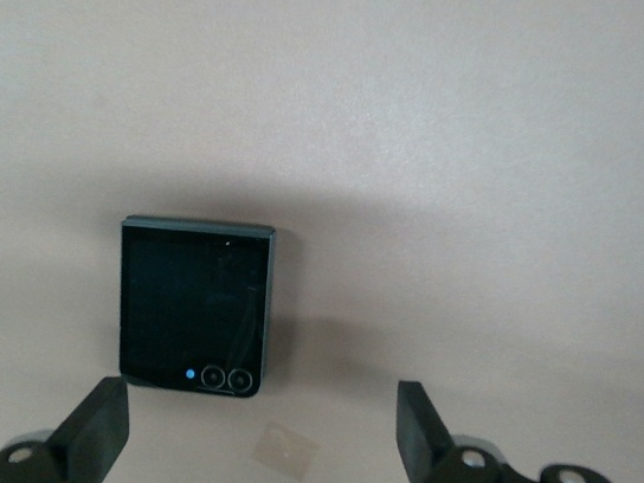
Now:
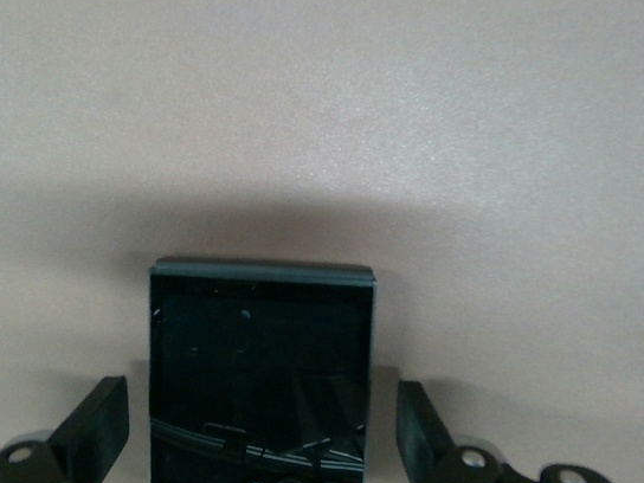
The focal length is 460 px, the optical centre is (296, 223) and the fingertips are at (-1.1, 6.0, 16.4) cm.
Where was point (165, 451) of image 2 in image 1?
[130, 346]
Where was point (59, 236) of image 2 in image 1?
[58, 199]
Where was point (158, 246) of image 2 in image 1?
[130, 208]
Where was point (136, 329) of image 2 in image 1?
[111, 264]
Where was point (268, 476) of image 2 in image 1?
[198, 364]
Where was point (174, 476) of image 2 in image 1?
[136, 362]
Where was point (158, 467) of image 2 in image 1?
[124, 356]
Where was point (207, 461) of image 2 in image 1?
[159, 354]
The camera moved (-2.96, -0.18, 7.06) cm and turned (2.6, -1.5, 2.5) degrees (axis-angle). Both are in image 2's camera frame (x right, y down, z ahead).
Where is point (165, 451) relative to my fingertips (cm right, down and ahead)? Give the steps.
Match in image 1: (130, 346)
Lens distortion: small
Without the rotation = (130, 346) rotated by (-2.6, 1.5, -2.5) degrees = (147, 374)
Shift in y = 374 − 451 = -77 px
Pixels from centre = 374 − 223 = 151 px
Depth = (focal length × move down − pixels from centre × move ahead) ÷ shift = (460 × (-0.18) − 151 × 7.06) ÷ (-77) = (-82.8 − 1066.06) ÷ (-77) = -1148.86 ÷ (-77) = 14.9 cm
Right of the camera = (x − centre x) × depth ÷ focal length = (165 − 296) × 14.9 ÷ 460 = -4.2 cm
Down from the camera = (y − centre y) × depth ÷ focal length = (451 − 223) × 14.9 ÷ 460 = 7.4 cm
Offset = (right, down, depth) − fingertips = (-4.2, 7.4, 14.9) − (-1.1, 6.0, 16.4) = (-3.1, 1.4, -1.5) cm
Between the fingers? maybe
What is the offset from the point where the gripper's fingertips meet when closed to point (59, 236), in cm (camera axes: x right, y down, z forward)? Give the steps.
Match in image 1: (58, 199)
Lens distortion: small, but the shift is too small to rely on once the turn is undone
Estimated depth ≈ 16.4 cm
Right of the camera = (x − centre x) × depth ÷ focal length = (59 − 296) × 16.4 ÷ 460 = -8.4 cm
Down from the camera = (y − centre y) × depth ÷ focal length = (236 − 223) × 16.4 ÷ 460 = 0.5 cm
Offset = (right, down, depth) − fingertips = (-8.4, 0.5, 16.4) − (-1.1, 6.0, 16.4) = (-7.3, -5.5, 0.0) cm
Between the fingers? no
